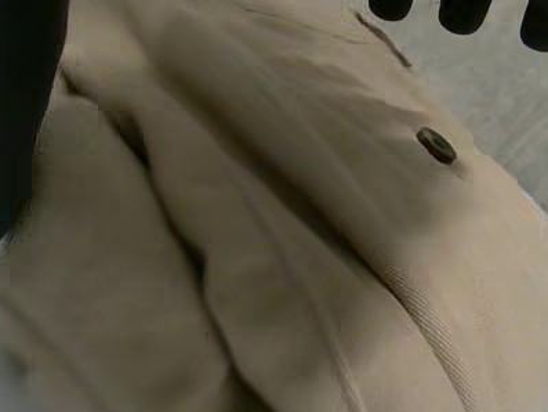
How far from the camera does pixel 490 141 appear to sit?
67.2cm

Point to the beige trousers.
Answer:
(311, 306)

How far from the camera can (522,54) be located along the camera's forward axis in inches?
25.44

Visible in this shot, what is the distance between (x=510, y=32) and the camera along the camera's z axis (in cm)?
65.3

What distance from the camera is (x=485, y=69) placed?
673 mm

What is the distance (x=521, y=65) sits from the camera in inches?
25.50

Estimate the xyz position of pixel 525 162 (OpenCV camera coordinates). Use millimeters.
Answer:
(304, -53, 648)

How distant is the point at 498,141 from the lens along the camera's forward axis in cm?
66.7

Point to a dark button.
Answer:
(435, 144)

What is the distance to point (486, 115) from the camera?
26.52 inches

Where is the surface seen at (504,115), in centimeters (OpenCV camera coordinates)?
(28.4, -11.1, 66.1)

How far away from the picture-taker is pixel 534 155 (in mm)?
642
